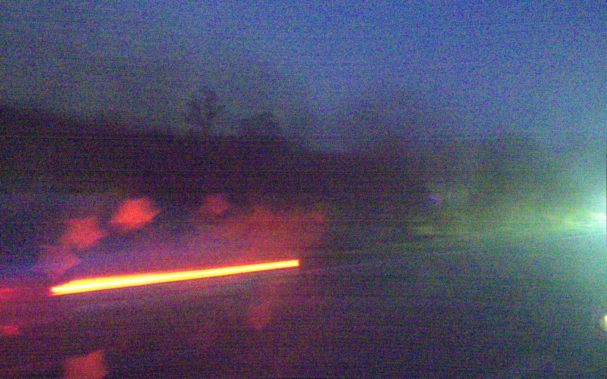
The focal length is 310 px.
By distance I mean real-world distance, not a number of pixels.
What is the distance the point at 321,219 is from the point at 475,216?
9137mm

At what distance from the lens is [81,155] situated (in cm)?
886

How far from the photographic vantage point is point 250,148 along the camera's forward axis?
42.7 feet

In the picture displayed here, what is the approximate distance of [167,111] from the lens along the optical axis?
33.6 ft

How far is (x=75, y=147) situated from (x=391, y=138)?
12214 millimetres

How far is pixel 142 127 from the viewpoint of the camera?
9.64 m

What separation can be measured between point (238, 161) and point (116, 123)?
385 cm

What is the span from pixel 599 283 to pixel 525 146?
18.1 meters

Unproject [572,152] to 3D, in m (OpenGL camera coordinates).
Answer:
(20.59, 2.92, -24.08)

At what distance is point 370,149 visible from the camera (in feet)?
46.7

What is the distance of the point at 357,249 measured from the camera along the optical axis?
25.4 ft

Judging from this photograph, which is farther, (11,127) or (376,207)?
(376,207)

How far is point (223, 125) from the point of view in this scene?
38.5 ft

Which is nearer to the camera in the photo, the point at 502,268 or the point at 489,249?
the point at 502,268

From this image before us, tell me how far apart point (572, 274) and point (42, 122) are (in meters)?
14.0

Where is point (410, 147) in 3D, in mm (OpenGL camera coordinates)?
(5295, 2171, -15702)

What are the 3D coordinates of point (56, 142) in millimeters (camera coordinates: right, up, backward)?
(-7817, 1486, -9760)

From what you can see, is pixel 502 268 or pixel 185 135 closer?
pixel 502 268

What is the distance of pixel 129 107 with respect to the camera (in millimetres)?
9427

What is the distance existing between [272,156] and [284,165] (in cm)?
70

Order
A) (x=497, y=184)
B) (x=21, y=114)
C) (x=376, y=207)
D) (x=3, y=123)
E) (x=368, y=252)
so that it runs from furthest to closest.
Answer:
(x=497, y=184) > (x=376, y=207) > (x=3, y=123) > (x=21, y=114) > (x=368, y=252)

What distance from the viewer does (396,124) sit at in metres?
14.6

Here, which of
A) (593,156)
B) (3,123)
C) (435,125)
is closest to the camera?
(3,123)
